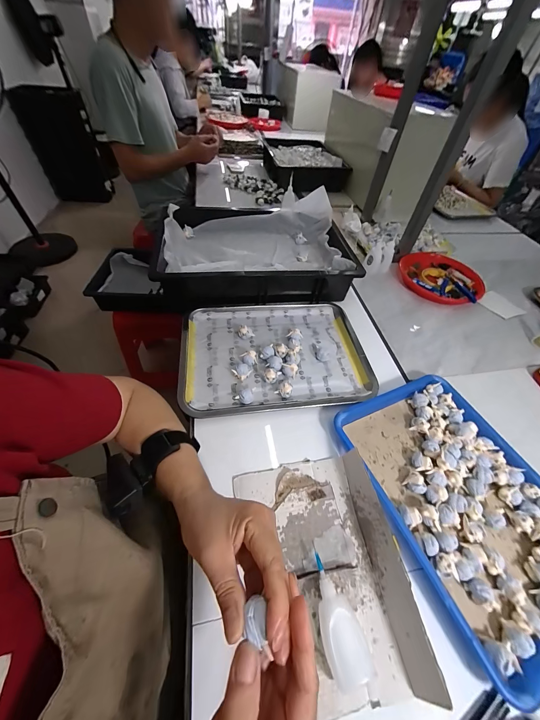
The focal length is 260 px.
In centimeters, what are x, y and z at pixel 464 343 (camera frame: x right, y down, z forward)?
(43.2, -3.8, 56.7)

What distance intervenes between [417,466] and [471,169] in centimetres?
160.7

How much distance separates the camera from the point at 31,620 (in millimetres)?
170

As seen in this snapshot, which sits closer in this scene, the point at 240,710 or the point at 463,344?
the point at 240,710

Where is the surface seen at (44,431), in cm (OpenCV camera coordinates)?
(-18.9, 6.0, 21.9)

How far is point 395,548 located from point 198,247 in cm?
73.5

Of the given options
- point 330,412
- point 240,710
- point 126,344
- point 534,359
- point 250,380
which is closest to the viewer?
point 240,710

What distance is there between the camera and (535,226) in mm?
1824

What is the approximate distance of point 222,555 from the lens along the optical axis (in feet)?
0.662

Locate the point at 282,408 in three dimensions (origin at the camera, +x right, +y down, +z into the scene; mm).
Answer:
(22, 79, 419)

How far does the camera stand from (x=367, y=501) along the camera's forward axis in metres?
0.333

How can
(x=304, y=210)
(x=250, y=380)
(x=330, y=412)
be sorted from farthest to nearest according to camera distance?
(x=304, y=210)
(x=250, y=380)
(x=330, y=412)

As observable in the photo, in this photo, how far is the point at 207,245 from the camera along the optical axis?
0.706m

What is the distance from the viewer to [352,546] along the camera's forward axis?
1.069 feet

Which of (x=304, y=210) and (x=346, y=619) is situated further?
(x=304, y=210)

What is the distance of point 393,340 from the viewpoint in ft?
1.840

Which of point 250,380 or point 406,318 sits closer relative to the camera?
point 250,380

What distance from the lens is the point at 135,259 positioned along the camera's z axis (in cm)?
125.3

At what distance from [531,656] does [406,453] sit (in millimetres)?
221

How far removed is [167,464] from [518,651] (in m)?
0.416

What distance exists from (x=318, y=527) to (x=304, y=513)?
0.022 meters

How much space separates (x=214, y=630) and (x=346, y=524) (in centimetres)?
18.8

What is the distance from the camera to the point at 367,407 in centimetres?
42.8
